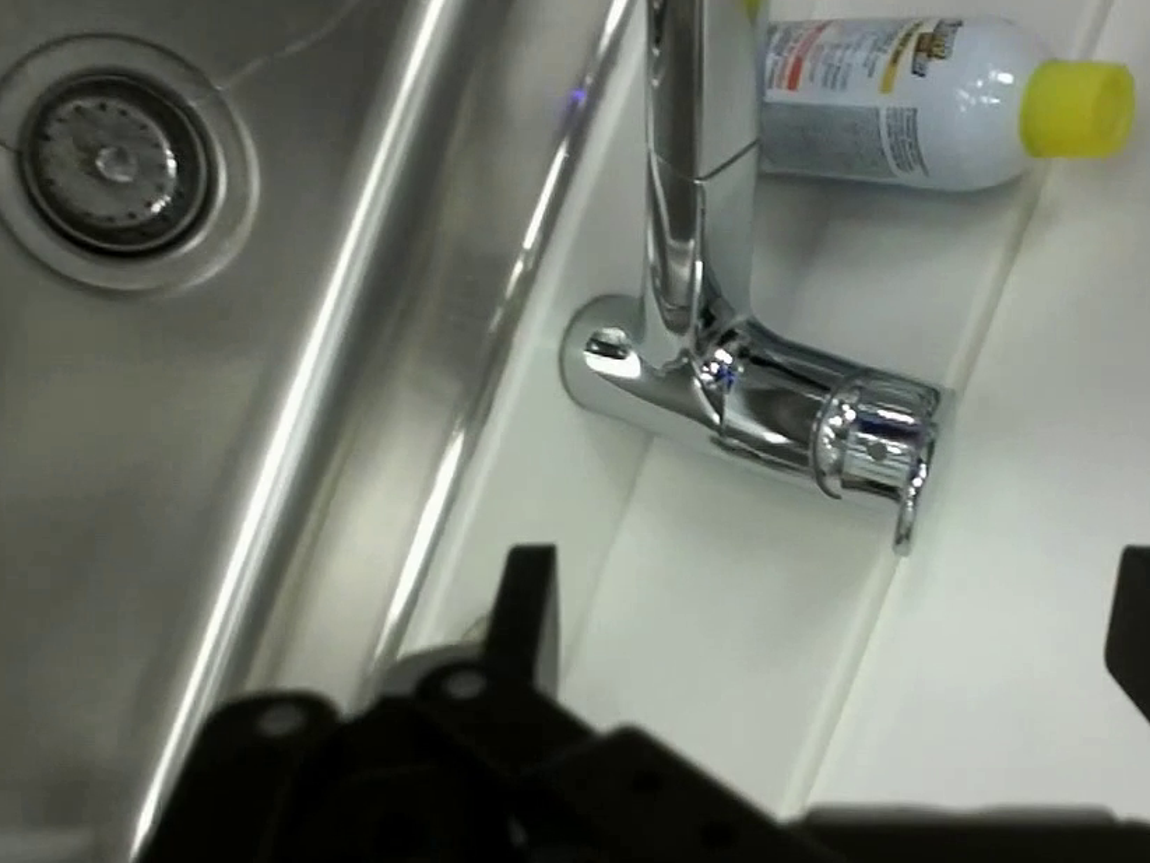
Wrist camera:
**Question:** How far should the jaws open to grab the yellow cap at (1082, 93)? Tell me briefly.
**Answer:** In reality, the yellow cap at (1082, 93) is 39 millimetres wide.

**Question:** what is distance of the tap at (678, 365) to the camera
Tell me briefly.
**Answer:** From the lens, the tap at (678, 365) is about 429 millimetres away.

**Question:** How far is the bottle at (920, 104) to the tap at (678, 365)? Tell me briefly.
**Answer:** The distance separating the bottle at (920, 104) and the tap at (678, 365) is roughly 138 millimetres.

